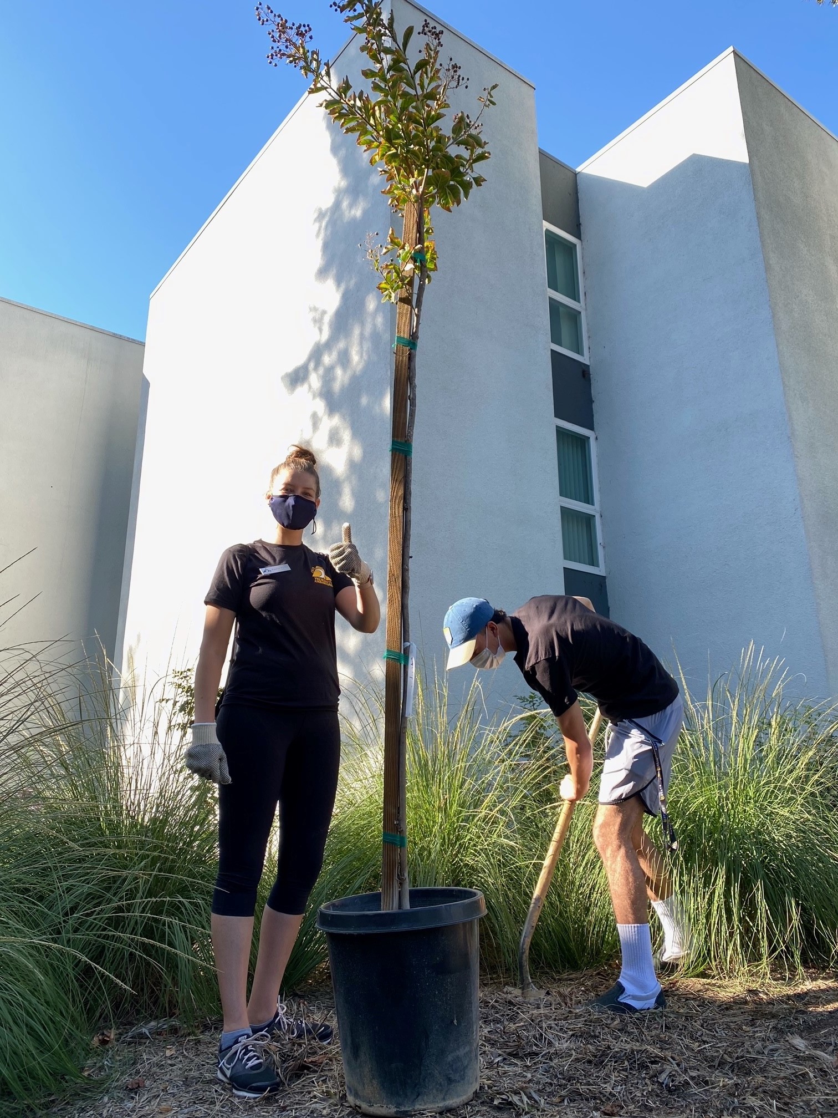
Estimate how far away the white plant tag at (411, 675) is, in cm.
233.6
